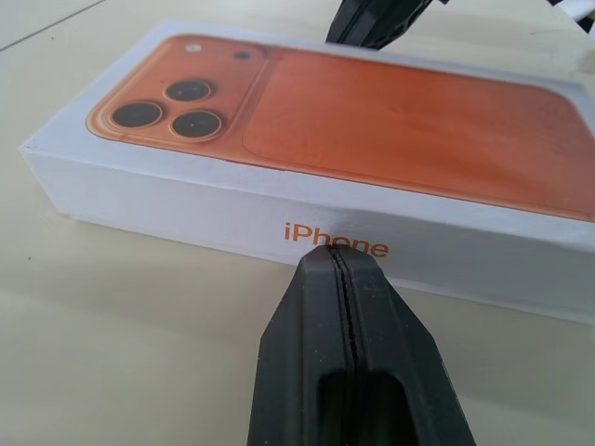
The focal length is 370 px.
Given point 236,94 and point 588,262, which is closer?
point 588,262

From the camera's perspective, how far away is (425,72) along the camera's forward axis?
0.466 ft

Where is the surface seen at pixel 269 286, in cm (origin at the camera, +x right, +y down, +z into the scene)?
(-0.8, 1.9, 11.1)

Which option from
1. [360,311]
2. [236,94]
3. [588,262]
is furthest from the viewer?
[236,94]

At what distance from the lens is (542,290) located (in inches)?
3.96

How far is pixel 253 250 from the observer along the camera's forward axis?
11.1 centimetres

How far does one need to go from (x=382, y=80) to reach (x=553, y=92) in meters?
0.07

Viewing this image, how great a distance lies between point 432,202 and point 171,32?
130mm

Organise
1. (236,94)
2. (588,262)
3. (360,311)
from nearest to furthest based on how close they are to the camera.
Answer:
(360,311)
(588,262)
(236,94)

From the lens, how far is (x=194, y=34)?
15.1cm

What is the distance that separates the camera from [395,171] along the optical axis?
0.325 ft

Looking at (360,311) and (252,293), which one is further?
(252,293)

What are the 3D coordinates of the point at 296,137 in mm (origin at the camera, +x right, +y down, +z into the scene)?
(0, -25, 107)

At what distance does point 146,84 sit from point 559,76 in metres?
0.28

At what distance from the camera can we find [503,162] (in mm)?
107

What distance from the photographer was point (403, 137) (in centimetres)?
11.1

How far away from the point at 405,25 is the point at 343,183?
0.12 metres

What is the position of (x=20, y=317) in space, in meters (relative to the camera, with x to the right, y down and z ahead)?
(-0.076, 0.025, 0.100)

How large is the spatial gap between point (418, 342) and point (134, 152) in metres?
0.09

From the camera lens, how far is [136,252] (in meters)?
0.12

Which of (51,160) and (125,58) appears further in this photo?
(125,58)

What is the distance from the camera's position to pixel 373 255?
0.332 feet
